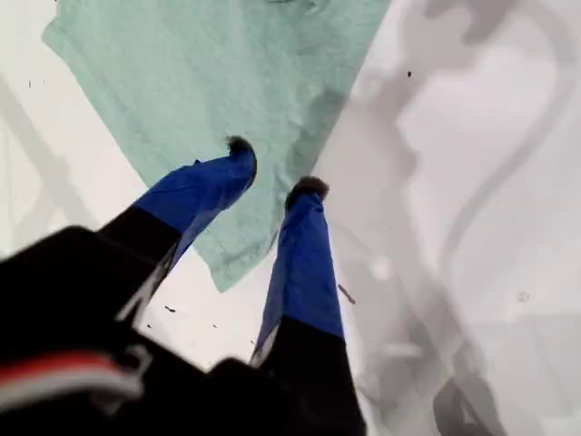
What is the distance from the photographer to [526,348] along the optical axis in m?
0.260

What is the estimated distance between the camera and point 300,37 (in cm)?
24.9

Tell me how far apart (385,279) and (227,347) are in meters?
0.148

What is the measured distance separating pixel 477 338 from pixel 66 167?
36.1 centimetres

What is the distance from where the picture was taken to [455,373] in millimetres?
283

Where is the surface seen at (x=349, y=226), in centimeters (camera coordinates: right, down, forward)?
(4.2, 0.6, 29.7)

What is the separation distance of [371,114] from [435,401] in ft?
0.622

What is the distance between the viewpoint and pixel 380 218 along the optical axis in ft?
0.941

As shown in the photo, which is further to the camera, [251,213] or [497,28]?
[251,213]

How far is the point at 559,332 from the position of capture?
0.249 meters

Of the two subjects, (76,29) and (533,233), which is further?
(76,29)

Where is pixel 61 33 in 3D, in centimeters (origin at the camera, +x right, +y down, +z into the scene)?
(-18.7, -15.3, 37.0)

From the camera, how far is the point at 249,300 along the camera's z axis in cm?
34.5

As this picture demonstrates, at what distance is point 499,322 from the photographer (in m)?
0.264

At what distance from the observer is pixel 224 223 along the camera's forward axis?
33.2 cm

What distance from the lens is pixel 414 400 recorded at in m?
0.299

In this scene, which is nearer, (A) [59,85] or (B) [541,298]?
(B) [541,298]

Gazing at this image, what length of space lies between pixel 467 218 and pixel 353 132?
86 millimetres

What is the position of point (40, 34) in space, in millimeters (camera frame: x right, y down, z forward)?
(-212, -157, 385)

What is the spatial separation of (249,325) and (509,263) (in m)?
0.192

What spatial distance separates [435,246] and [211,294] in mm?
180
